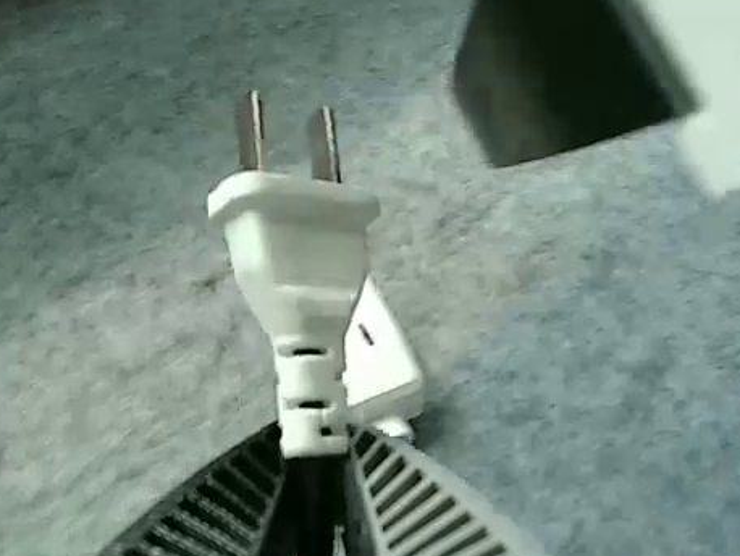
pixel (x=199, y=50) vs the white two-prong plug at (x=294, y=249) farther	pixel (x=199, y=50)
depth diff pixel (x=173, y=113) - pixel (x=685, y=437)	7.8 cm
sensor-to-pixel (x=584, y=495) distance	18.0 cm
